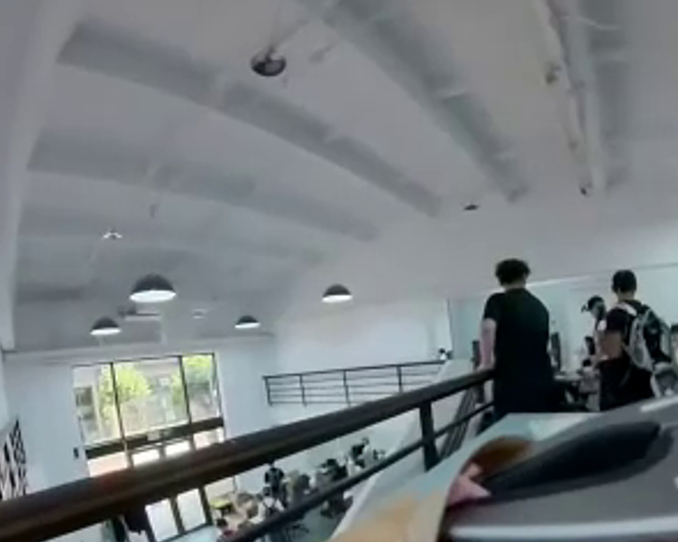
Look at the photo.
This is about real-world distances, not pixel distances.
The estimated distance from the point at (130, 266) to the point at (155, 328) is 1.42 m.
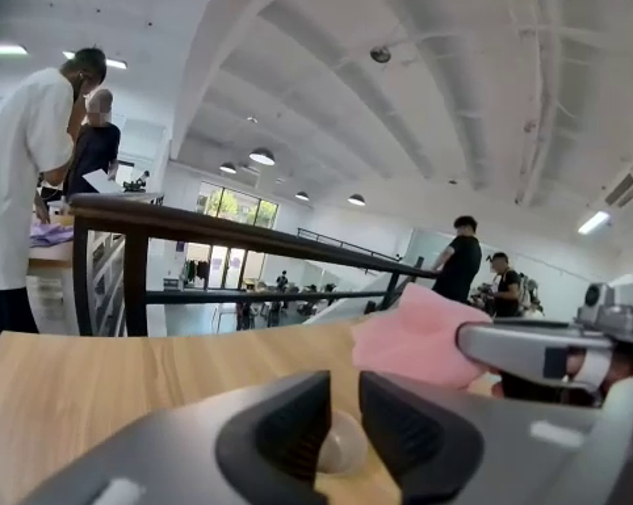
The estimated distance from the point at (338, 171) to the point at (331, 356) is 7.15 m.
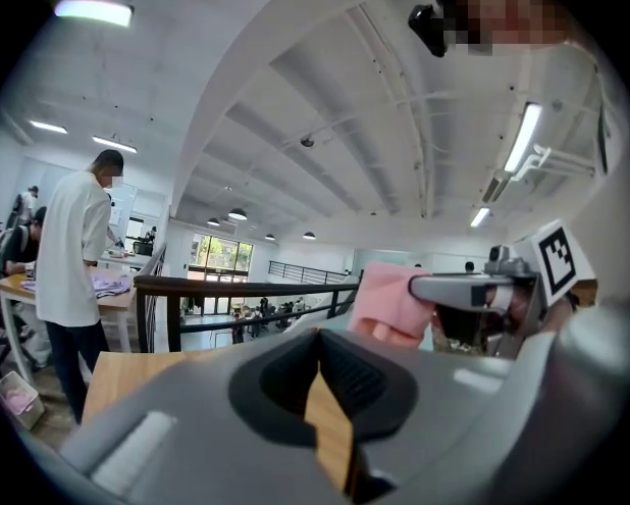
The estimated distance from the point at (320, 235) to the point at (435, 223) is 4.91 m.
